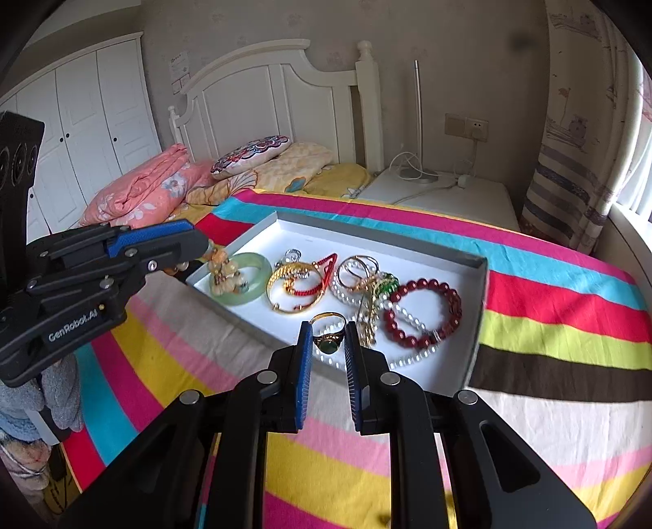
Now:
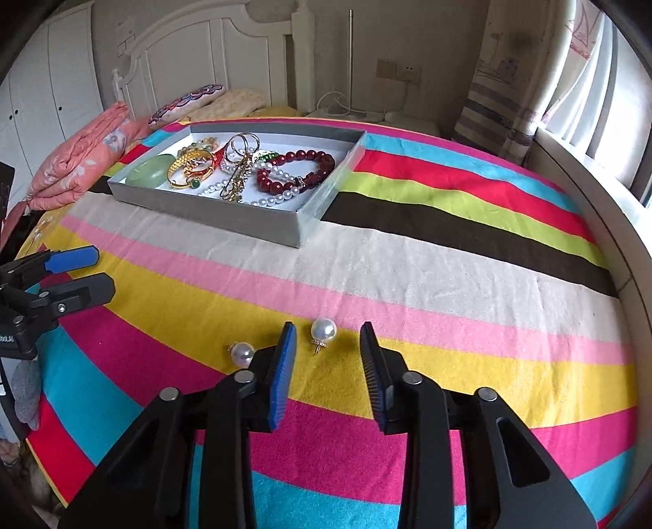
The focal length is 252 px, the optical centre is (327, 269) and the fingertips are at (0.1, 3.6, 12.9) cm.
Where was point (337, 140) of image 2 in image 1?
[453, 262]
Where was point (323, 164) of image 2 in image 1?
[453, 307]
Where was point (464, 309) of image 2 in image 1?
[557, 459]
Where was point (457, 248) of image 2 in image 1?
[560, 399]
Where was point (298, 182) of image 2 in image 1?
[434, 339]
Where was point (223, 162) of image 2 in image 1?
[333, 283]
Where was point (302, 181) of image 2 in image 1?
[437, 336]
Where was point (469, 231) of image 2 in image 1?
[570, 376]
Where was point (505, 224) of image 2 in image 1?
[594, 356]
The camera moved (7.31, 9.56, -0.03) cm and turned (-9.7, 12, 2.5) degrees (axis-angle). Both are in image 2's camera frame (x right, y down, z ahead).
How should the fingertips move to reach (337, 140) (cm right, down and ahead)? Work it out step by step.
In image 1: (453, 262)
Lens distortion: too large to triangulate
Depth ≈ 26.6 cm
Right of the camera ≈ 1.1 cm
Down from the camera ≈ -15.0 cm
From the fingertips = (right, down, depth) - fingertips = (1.1, -15.0, 26.6) - (0.1, 3.6, 12.9) = (1.0, -18.6, 13.7) cm
Between the fingers? no
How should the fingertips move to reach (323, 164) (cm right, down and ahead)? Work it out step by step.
In image 1: (453, 307)
Lens distortion: too large to triangulate
Depth ≈ 22.9 cm
Right of the camera ≈ -0.4 cm
Down from the camera ≈ -10.2 cm
From the fingertips = (right, down, depth) - fingertips = (-0.4, -10.2, 22.9) - (0.1, 3.6, 12.9) = (-0.5, -13.8, 10.0) cm
Between the fingers? no
